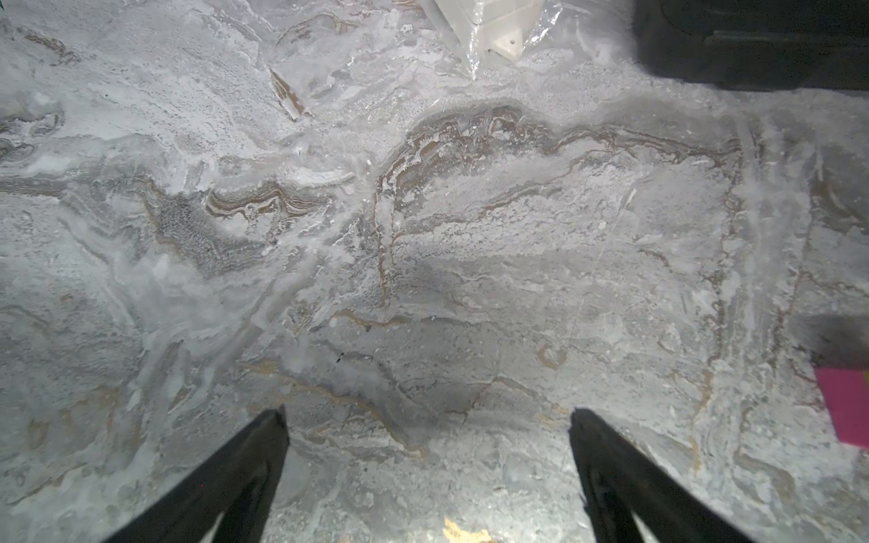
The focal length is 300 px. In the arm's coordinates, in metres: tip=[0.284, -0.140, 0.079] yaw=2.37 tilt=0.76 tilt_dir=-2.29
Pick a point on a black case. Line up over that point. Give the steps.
Black case: pixel (734, 44)
Going straight down, the gripper lands at: (436, 397)
Offset right in the image ≈ 0.161 m
Offset up in the image ≈ 0.165 m
Image right, in the arm's axes = (cos(yaw), sin(yaw)) = (cos(2.37), sin(2.37)) = (-0.717, 0.697)
Image up, in the arm's axes = (-sin(yaw), cos(yaw)) = (-0.697, -0.717)
Move = offset right * image right + offset up * image up = 0.161 * (-0.717, 0.697) + 0.165 * (-0.697, -0.717) = (-0.230, -0.006) m
Target = tip + move = (0.284, -0.140) + (-0.230, -0.006) = (0.054, -0.146) m
Length of the move = sqrt((-0.230)^2 + (-0.006)^2) = 0.230 m
Lined up before moving (within 0.02 m)? 0.230 >= 0.02, so no
